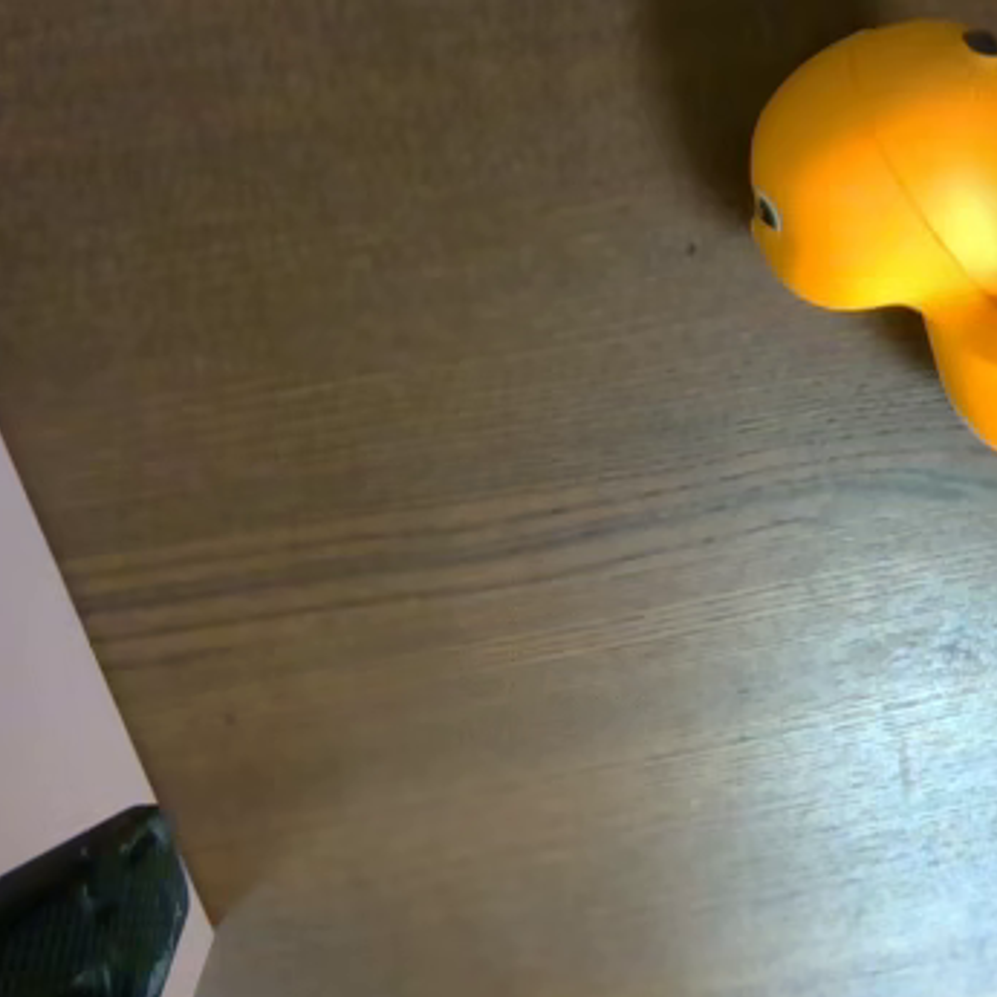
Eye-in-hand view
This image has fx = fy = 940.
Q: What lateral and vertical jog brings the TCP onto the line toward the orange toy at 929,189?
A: 61 millimetres to the right and 52 millimetres up
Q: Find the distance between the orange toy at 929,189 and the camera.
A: 199 millimetres
